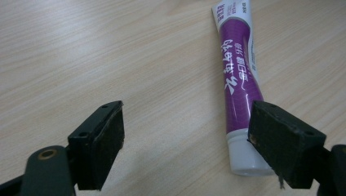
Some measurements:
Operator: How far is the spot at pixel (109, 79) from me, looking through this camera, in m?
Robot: From the viewpoint of this photo, the spot at pixel (109, 79) is 0.158 metres away.
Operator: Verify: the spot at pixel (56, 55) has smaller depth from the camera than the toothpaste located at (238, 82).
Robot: No
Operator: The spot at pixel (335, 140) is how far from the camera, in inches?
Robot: From the viewpoint of this photo, the spot at pixel (335, 140) is 5.2 inches away.
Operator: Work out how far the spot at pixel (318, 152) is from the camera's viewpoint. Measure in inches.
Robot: From the viewpoint of this photo, the spot at pixel (318, 152) is 2.5 inches away.
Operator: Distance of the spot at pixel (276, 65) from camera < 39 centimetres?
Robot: Yes
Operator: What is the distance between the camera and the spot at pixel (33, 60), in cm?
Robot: The spot at pixel (33, 60) sits 16.8 centimetres from the camera.
